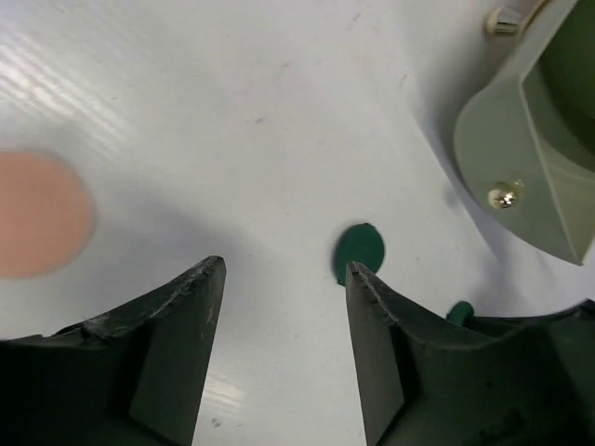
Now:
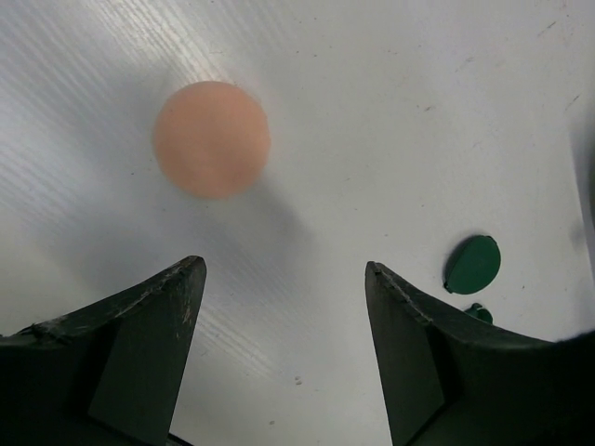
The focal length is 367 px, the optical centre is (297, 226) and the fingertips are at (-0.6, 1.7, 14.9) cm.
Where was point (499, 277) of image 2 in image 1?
[391, 257]
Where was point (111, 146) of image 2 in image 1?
out of view
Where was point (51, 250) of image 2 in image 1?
out of view
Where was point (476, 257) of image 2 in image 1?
[359, 246]
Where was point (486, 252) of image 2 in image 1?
[367, 239]
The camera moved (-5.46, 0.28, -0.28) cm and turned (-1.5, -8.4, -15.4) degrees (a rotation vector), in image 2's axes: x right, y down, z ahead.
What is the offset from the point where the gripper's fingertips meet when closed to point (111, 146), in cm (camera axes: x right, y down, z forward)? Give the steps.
In image 1: out of view, so can't triangulate
Depth: about 17.6 cm
Right of the camera = (x - centre x) * depth / focal length = (111 - 297) * 17.6 / 367 = -8.9 cm
Down from the camera = (y - centre y) * depth / focal length = (146 - 226) * 17.6 / 367 = -3.8 cm
From the fingertips = (right, down, depth) - fingertips = (-8.9, -3.8, 17.6) - (-0.6, 1.7, 14.9) = (-8.3, -5.5, 2.7) cm
Would closing now pinch that exact spot? no
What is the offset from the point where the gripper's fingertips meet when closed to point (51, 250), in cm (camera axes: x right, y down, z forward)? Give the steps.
In image 1: out of view, so can't triangulate
Depth: about 18.2 cm
Right of the camera: about -12.4 cm
Down from the camera: about 1.2 cm
From the fingertips = (right, down, depth) - fingertips = (-12.4, 1.2, 18.2) - (-0.6, 1.7, 14.9) = (-11.8, -0.5, 3.3) cm
Would closing now pinch that exact spot? no
